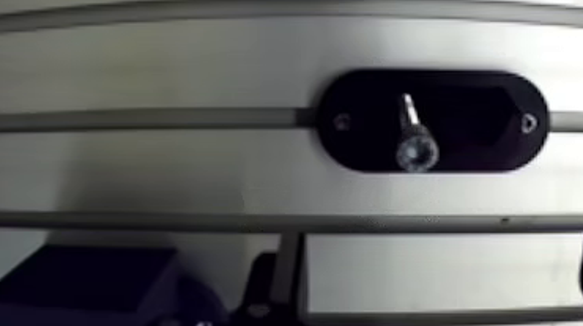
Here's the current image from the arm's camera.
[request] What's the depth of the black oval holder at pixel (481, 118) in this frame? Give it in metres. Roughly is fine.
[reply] 0.25 metres
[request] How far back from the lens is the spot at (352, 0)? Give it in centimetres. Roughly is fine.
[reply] 26 centimetres
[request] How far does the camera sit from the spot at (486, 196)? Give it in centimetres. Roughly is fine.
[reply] 27 centimetres
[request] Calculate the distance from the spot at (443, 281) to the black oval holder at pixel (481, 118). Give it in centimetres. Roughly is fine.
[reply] 8 centimetres
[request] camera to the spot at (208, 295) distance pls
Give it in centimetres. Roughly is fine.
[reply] 29 centimetres
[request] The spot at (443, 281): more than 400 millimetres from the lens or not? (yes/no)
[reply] no
